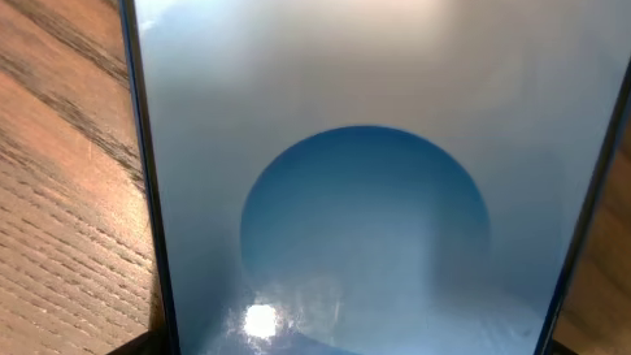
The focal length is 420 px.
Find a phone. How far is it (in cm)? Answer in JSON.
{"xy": [381, 111], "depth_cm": 6.7}
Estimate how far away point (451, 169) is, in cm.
7.0
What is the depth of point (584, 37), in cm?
6.3
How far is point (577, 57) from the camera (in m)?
0.06
